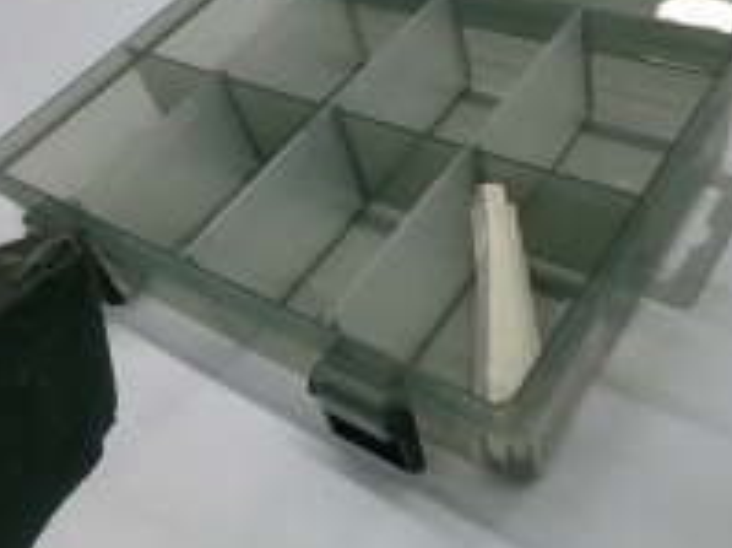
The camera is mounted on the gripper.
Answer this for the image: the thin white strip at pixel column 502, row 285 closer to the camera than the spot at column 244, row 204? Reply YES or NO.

YES.

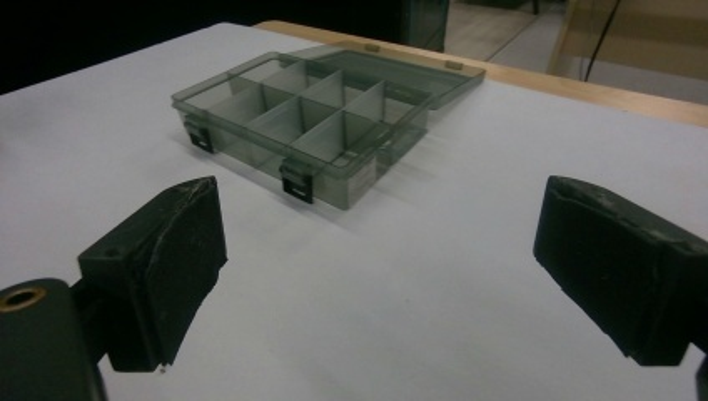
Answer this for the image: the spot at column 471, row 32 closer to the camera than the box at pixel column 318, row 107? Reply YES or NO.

NO.

